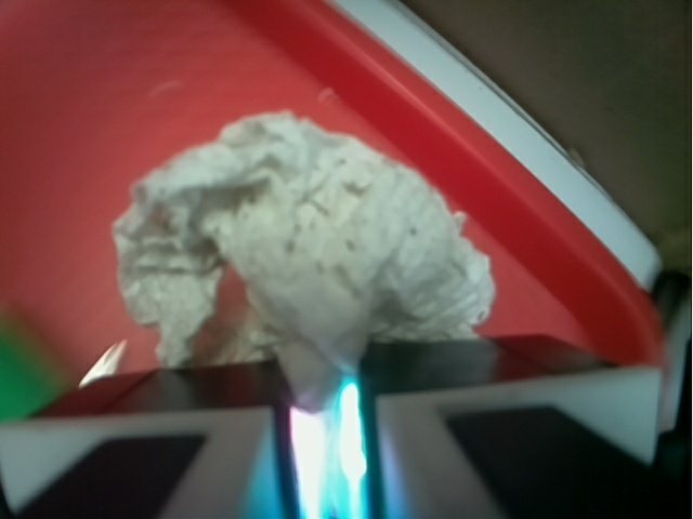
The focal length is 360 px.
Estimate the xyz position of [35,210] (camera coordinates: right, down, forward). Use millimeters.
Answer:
(-91, -17, 104)

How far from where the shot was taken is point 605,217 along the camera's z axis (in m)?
0.135

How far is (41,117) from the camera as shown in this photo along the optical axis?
10.9 centimetres

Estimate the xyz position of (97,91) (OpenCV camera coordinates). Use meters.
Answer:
(-0.078, -0.059, 0.114)

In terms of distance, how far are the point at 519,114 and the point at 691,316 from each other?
0.358 feet

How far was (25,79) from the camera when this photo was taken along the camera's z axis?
109 mm

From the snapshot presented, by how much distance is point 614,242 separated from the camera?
0.439 ft

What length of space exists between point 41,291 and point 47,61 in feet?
0.264

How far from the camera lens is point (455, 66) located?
0.132 metres

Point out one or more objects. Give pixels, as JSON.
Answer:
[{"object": "paper", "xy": [304, 269]}]

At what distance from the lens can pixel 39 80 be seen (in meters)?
0.110

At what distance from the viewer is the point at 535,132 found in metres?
0.134

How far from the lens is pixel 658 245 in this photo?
13.6 cm
